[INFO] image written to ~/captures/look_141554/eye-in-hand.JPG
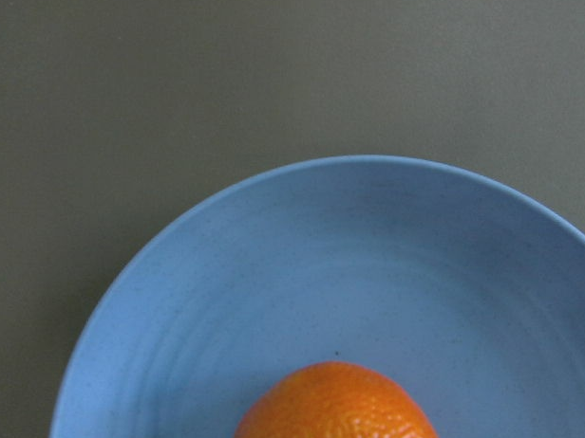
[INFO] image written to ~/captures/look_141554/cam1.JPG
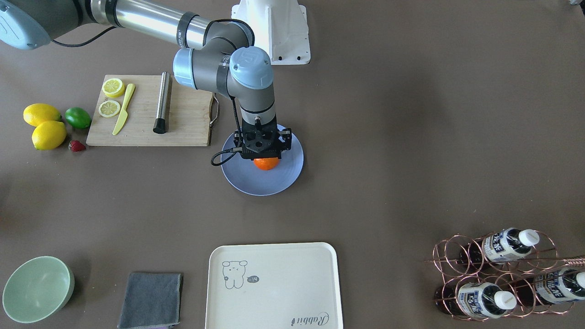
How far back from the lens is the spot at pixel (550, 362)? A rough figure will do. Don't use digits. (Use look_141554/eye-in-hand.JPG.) one hundred sixty-eight millimetres
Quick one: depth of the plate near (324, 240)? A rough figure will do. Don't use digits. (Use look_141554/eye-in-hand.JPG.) one hundred eighty millimetres
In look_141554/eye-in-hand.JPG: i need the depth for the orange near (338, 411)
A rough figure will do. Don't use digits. one hundred twenty-eight millimetres
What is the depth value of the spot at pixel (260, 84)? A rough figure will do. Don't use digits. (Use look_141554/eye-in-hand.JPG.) one hundred ninety-seven millimetres
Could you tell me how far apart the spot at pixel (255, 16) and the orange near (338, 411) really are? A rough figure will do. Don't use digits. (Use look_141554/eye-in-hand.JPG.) one hundred sixty-nine millimetres
